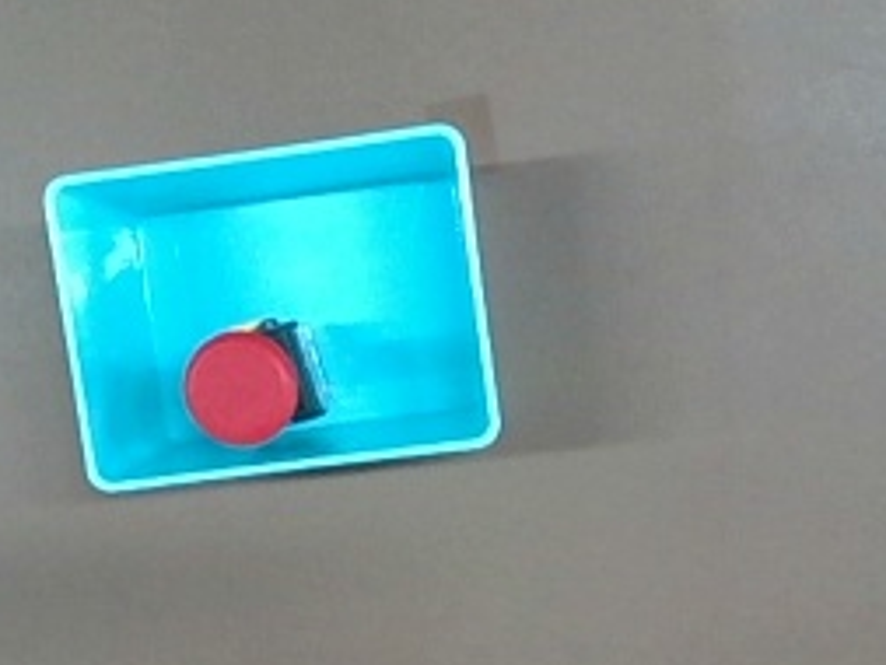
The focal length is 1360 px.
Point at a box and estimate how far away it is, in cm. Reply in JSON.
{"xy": [124, 379], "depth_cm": 49.8}
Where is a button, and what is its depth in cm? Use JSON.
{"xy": [239, 390], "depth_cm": 45.7}
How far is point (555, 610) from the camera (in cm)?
54.1
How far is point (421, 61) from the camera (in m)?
0.52
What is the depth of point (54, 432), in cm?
54.4
